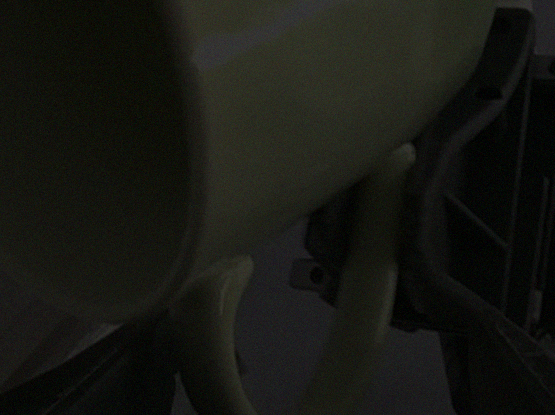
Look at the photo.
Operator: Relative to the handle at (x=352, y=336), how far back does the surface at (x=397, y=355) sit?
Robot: 63.7 cm.
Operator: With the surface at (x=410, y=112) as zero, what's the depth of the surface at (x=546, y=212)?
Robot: 7.8 cm.
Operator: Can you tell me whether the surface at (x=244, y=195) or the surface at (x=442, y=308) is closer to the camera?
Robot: The surface at (x=244, y=195).
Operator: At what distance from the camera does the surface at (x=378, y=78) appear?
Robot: 12.6 cm.
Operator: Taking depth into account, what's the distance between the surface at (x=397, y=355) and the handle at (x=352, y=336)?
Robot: 66.1 cm.
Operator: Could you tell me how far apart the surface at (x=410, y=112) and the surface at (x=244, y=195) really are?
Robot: 5.2 cm.
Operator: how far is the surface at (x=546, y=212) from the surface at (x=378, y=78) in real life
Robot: 12.0 cm.
